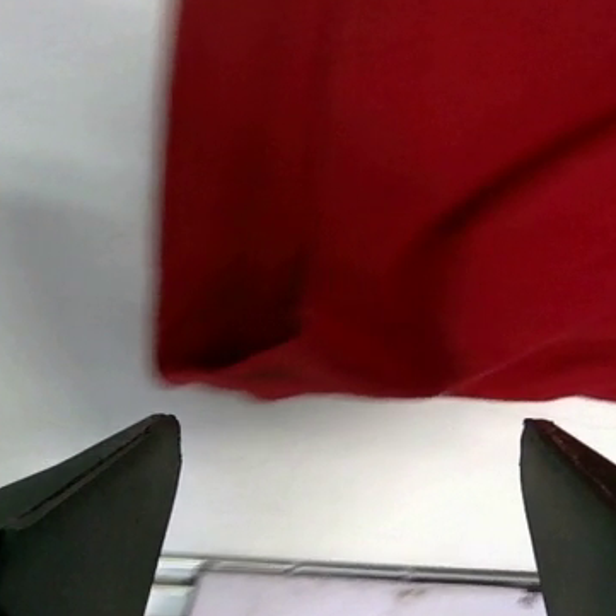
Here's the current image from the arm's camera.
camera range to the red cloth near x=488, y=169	19 cm
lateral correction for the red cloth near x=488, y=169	4 cm right
